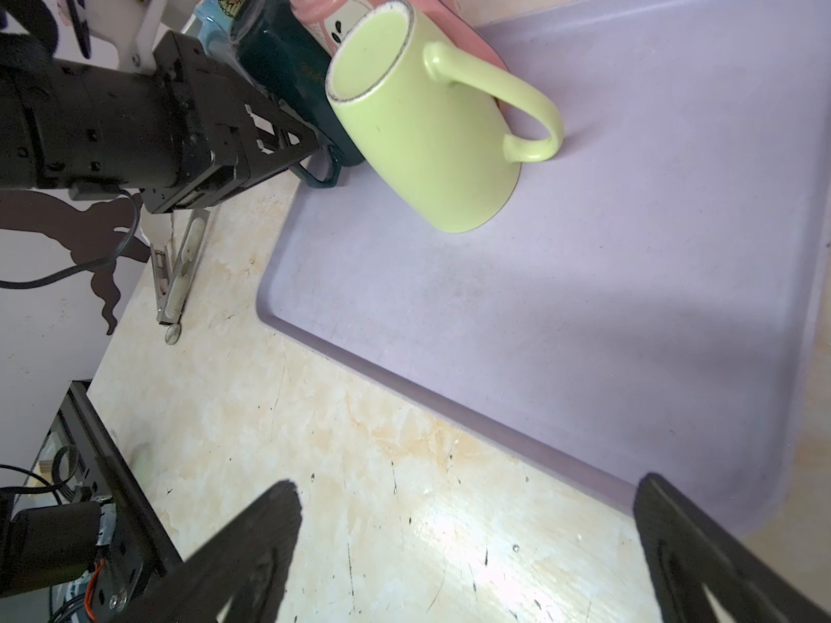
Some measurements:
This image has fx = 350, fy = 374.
If the goal is to get the tray near (603,327) nearer the photo's vertical midline, should I tap its left or right side?
Right.
The tray near (603,327) would end up on which side, left or right, if the picture were turned through 360°?
Right.
